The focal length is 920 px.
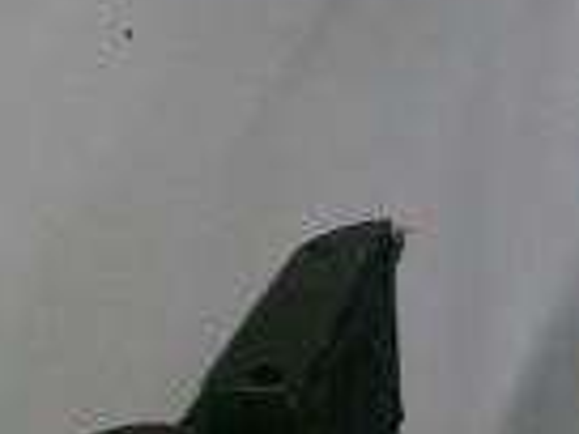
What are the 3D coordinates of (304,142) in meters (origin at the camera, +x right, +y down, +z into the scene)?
(0.003, -0.013, 0.167)

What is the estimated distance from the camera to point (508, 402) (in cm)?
14.0

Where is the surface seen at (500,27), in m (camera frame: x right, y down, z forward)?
(0.037, -0.034, 0.159)

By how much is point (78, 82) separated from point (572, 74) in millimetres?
93

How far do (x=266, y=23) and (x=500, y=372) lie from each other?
0.259 feet

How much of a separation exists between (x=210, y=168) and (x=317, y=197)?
21 millimetres

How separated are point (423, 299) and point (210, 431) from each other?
83mm

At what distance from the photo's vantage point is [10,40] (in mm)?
198

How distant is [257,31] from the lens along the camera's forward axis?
17.8cm

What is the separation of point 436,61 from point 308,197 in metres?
0.033

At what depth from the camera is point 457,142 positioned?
0.511 ft

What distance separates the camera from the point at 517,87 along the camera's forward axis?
15.5cm

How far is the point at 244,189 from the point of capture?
168 mm

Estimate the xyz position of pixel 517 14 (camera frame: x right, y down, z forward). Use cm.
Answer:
(4.0, -3.6, 15.9)

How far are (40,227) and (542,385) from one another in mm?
96

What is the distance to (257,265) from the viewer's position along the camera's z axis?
0.163 m

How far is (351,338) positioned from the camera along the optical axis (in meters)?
0.080

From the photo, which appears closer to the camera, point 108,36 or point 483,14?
point 483,14

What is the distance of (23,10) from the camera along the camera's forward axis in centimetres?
19.9
